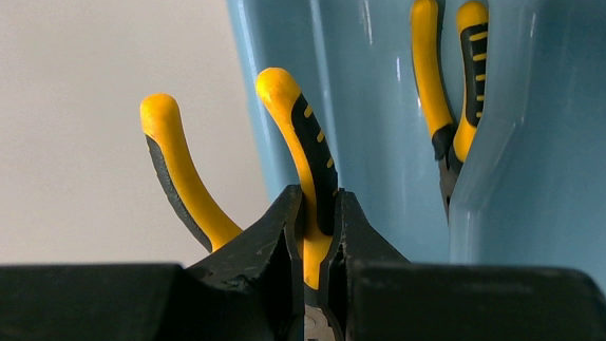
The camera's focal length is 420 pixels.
[INFO] fingertips to the yellow-handled pliers @ x=451, y=137: 4.3 in
[INFO] L/R offset from the fingertips to the blue tray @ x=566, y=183: 3.9 in right
[INFO] forward reach from the gripper tips to the blue tray: 0.7 in
